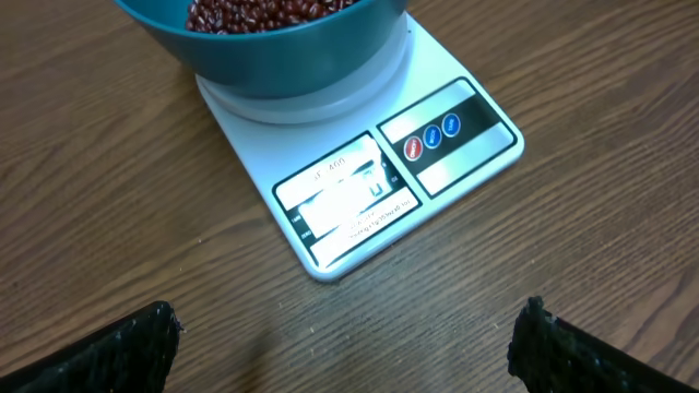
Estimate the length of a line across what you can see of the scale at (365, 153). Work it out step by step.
Actual span ≈ 15.1 cm
Edge pixels: (255, 185), (458, 62)
Apparent span = √((458 - 255)² + (185 - 62)²) = 237 px
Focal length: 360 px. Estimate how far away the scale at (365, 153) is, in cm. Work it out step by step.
Depth = focal length · actual span / apparent span = 360 · 15.1 / 237 = 22.9 cm
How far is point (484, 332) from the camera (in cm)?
18.8
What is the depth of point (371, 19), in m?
0.159
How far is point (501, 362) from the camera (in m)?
0.181
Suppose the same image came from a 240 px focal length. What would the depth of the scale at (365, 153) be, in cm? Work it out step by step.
Depth = focal length · actual span / apparent span = 240 · 15.1 / 237 = 15.3 cm
